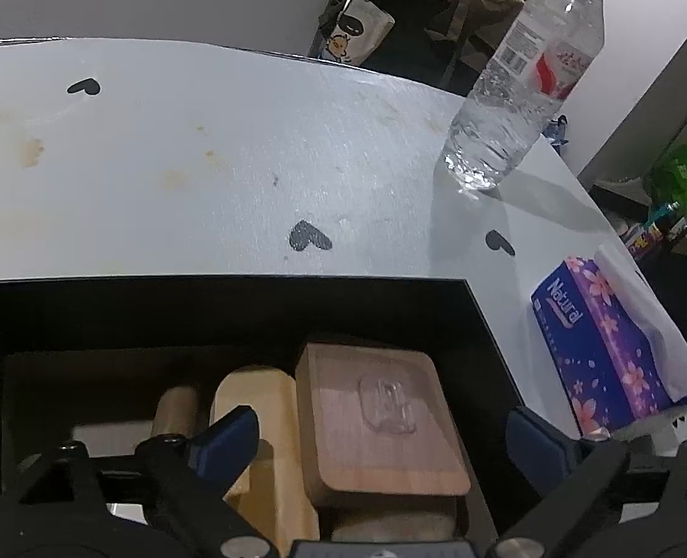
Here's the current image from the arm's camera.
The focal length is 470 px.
<question>What's the depth to the spot at [397, 484] in centimetres?</question>
<answer>around 15.2 centimetres</answer>
<question>Tell me how far it is between the spot at [270, 234] and the spot at [664, 297]. [centimetres]</question>
<answer>around 146.3 centimetres</answer>
<question>For this image, determine the depth of the spot at [587, 219]. [centimetres]</question>
<answer>around 44.5 centimetres</answer>
